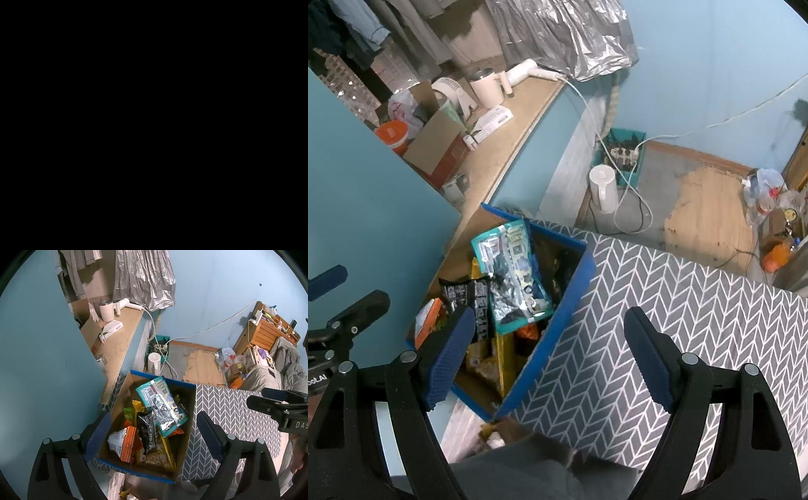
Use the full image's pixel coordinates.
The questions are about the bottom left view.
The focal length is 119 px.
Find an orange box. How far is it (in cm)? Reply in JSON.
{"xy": [126, 444], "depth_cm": 22.1}
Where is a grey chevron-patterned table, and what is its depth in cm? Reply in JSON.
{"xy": [230, 409], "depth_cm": 40.2}
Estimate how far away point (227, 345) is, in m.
1.319
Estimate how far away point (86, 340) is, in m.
0.383
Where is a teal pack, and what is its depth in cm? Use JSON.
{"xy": [163, 404], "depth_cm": 30.8}
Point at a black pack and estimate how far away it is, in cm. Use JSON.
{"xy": [147, 427], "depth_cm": 23.2}
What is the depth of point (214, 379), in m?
1.249
